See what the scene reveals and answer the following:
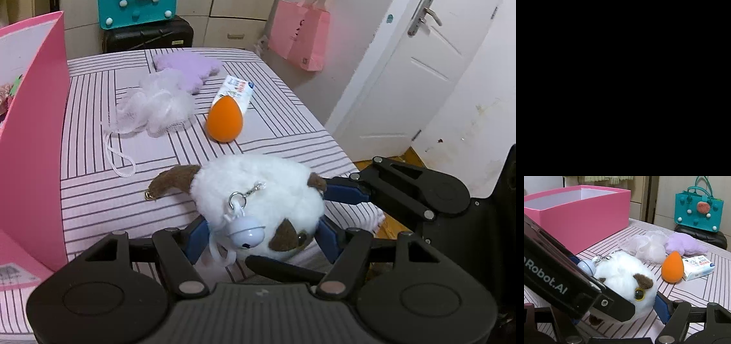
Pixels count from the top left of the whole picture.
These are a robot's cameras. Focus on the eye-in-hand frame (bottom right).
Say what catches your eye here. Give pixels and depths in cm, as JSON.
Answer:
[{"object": "teal bag", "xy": [699, 210], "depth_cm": 81.0}, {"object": "open pink box", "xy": [579, 214], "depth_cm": 27.6}]

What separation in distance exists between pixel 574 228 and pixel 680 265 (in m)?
0.199

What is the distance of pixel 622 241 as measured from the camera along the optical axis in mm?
378

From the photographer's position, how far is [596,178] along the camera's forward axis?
95.1 cm

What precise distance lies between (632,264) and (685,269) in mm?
163

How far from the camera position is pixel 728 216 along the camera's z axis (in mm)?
894

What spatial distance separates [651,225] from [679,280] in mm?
280

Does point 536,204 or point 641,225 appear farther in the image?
point 641,225

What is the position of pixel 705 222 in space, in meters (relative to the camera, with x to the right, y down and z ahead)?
(0.473, -0.223, 0.851)

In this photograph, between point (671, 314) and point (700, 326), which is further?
point (700, 326)

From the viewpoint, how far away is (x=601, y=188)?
453 mm

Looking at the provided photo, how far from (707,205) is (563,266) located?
3.030ft

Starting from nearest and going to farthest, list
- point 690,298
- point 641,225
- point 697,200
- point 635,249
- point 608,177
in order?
point 690,298 → point 635,249 → point 641,225 → point 697,200 → point 608,177

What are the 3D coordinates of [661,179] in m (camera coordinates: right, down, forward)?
(0.250, -0.581, 1.014)

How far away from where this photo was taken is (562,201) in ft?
1.466

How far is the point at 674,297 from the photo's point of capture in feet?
0.761

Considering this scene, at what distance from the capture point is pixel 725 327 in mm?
58

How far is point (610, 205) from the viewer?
13.86 inches
